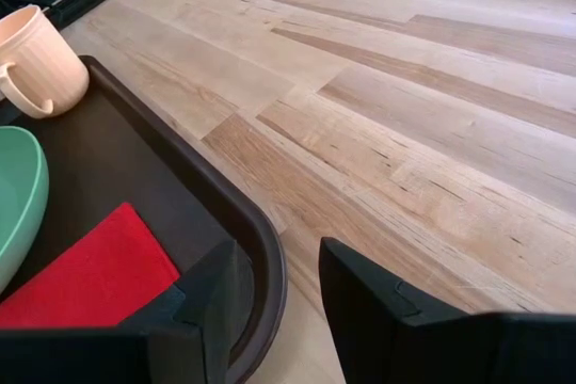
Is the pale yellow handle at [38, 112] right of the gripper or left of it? left
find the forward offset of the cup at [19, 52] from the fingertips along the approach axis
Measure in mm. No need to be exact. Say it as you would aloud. two hundred fifty-six millimetres
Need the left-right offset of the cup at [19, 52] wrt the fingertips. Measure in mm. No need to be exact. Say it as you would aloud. left by two hundred twenty-five millimetres
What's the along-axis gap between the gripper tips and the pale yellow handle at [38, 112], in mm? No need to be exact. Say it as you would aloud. two hundred sixty-five millimetres
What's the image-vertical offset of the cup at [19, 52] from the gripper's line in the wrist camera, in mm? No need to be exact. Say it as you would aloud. up by sixty-six millimetres
